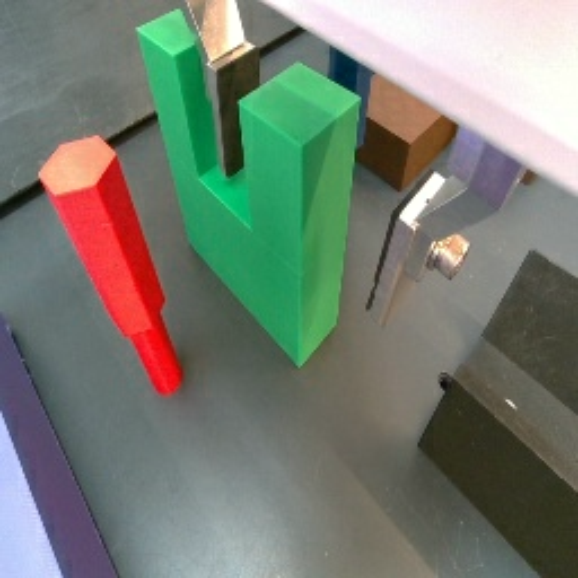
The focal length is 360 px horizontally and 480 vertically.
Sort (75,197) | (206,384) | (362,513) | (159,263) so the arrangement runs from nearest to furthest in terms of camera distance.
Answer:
1. (75,197)
2. (362,513)
3. (206,384)
4. (159,263)

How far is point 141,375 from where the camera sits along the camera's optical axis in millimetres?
184

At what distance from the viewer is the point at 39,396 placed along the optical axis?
180 mm

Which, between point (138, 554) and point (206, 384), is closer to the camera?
point (138, 554)

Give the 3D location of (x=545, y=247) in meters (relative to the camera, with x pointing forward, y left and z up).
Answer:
(0.219, -0.165, 0.021)

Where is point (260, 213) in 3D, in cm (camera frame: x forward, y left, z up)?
(14.4, 0.9, 2.4)

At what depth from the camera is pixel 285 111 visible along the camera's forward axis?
0.383ft

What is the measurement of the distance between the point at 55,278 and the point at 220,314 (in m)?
0.109

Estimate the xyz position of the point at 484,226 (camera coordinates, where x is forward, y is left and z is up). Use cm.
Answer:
(23.0, -13.2, 3.2)

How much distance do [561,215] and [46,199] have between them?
1.179ft

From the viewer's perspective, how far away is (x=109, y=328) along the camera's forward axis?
0.654 ft

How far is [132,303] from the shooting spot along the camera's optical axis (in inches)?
5.22

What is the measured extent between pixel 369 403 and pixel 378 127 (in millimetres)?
142

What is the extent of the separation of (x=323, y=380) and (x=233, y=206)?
79 millimetres

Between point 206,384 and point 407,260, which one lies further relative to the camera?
point 206,384

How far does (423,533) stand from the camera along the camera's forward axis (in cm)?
14.5

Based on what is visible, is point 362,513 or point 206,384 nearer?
point 362,513

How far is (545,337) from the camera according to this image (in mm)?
166

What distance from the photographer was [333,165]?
0.124 metres

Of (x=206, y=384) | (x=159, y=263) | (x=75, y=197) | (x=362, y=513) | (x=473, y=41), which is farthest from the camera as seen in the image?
(x=159, y=263)

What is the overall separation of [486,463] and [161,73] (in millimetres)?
177

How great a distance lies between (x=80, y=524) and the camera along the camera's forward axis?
0.420 feet

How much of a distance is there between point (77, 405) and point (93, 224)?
3.97 inches
